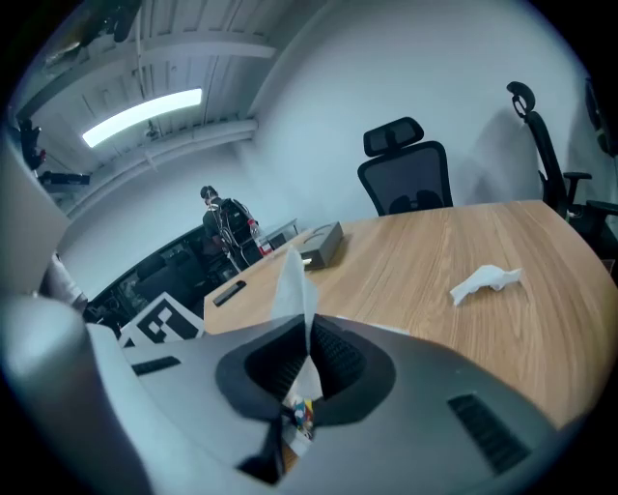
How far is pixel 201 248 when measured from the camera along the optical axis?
87.95 inches

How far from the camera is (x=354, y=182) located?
4.316 feet

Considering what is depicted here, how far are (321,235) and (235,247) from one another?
1070mm

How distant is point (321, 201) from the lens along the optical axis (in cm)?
171.6

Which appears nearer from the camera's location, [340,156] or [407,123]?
[407,123]

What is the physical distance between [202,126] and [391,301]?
3.267m

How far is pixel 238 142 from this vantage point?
6.853ft

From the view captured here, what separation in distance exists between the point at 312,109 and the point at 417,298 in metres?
1.797

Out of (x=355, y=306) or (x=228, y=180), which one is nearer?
(x=355, y=306)

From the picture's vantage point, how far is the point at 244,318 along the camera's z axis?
0.356 m

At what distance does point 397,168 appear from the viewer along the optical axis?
687mm

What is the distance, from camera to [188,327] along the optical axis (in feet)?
0.423

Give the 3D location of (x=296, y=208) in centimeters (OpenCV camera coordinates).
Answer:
(-17.0, -54.4, 208.0)

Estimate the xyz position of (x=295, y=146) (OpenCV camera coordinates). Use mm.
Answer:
(-154, -1208, 1573)

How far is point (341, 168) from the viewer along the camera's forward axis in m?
1.342

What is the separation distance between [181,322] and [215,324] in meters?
0.327

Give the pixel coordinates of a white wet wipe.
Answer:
(291,281)

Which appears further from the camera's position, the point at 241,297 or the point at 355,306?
the point at 241,297
